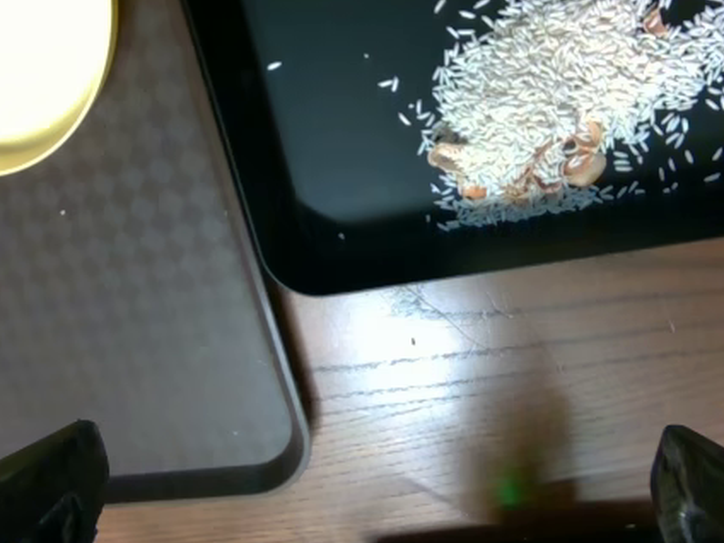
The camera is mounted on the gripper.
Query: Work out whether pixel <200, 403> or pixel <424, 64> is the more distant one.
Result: pixel <200, 403>
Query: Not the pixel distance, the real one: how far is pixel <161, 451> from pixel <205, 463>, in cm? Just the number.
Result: 3.0
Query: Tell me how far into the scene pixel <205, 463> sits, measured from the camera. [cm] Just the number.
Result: 36.2
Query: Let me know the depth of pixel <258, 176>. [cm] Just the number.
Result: 26.8
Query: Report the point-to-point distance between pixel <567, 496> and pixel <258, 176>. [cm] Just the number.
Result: 26.1
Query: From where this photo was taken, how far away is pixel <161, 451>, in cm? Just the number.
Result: 36.4
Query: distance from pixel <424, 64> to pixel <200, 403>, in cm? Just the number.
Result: 23.7
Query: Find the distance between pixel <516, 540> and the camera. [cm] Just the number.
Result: 35.1
